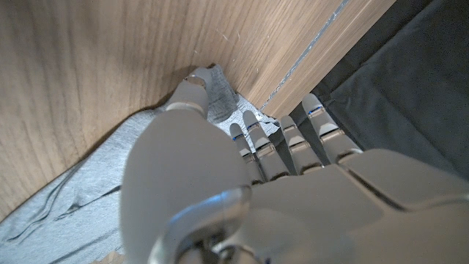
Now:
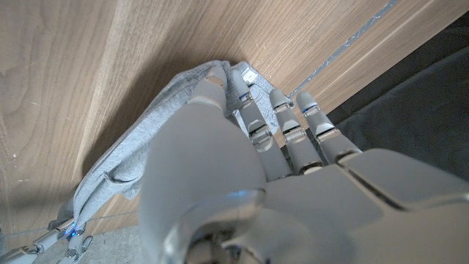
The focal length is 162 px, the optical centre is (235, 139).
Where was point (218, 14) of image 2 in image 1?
[118, 11]
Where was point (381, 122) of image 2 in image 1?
[404, 65]
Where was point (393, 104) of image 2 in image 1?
[420, 37]
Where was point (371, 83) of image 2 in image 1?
[387, 14]
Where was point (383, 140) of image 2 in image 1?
[409, 89]
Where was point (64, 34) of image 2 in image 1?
out of view
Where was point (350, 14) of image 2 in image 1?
out of view
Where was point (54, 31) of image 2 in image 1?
out of view
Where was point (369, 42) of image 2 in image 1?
out of view
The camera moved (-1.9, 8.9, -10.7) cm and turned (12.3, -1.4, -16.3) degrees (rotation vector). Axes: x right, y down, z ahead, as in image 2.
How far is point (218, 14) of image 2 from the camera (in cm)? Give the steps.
Match in image 1: (118, 11)
Lens distortion: small, but non-square pixels can throw off triangulation
Depth by eye ≈ 20.1 cm
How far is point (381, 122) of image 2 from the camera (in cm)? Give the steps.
Match in image 1: (404, 65)
Lens distortion: small, but non-square pixels can throw off triangulation
Depth by eye ≈ 48.3 cm
